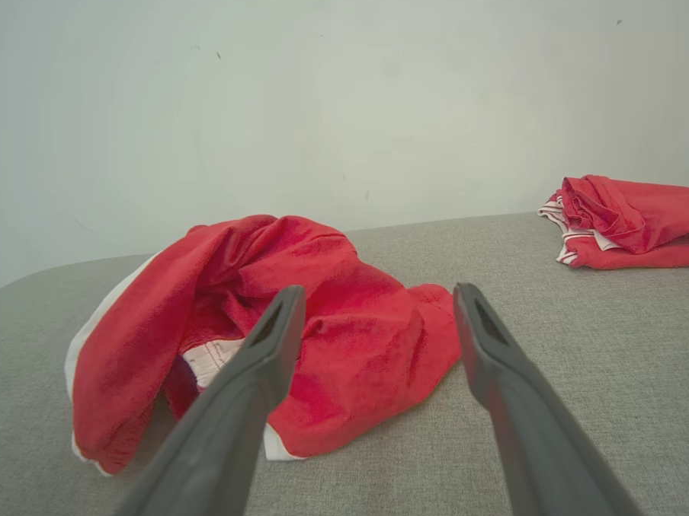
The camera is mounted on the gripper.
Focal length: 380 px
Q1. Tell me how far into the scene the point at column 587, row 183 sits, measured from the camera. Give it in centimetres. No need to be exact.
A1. about 37 cm

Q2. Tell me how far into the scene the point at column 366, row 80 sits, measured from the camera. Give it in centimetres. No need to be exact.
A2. about 57 cm

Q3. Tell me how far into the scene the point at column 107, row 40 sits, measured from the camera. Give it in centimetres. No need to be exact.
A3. about 64 cm

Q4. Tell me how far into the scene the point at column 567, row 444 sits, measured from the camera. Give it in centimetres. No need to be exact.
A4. about 6 cm

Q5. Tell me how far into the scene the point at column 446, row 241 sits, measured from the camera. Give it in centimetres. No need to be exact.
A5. about 39 cm

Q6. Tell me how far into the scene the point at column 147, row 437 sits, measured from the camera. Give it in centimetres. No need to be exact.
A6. about 24 cm

